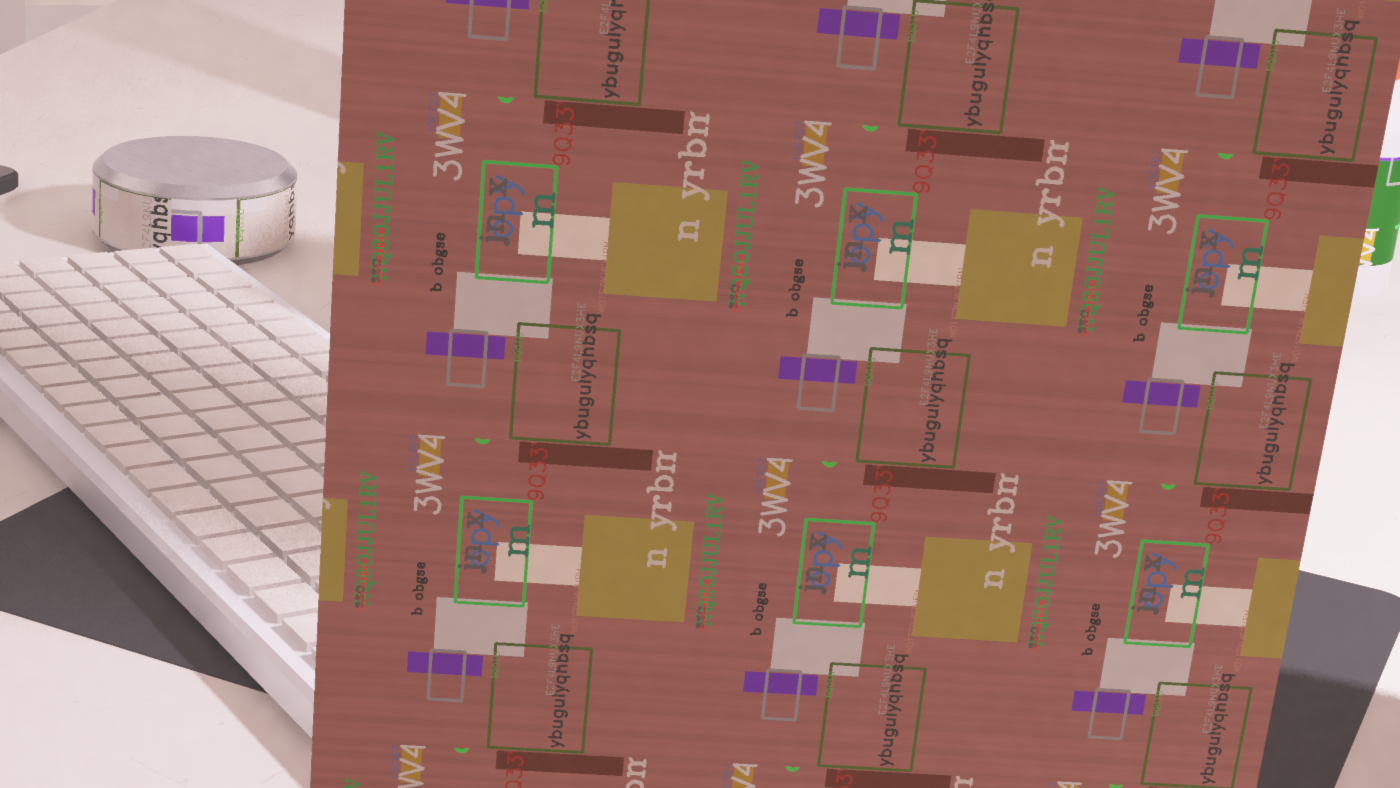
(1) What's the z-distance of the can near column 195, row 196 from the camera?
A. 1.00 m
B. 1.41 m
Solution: A. 1.00 m
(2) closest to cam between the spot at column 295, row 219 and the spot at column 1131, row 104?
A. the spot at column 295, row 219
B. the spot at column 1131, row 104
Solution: B. the spot at column 1131, row 104
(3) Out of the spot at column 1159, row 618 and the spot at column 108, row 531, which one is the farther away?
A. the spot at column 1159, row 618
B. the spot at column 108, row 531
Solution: B. the spot at column 108, row 531
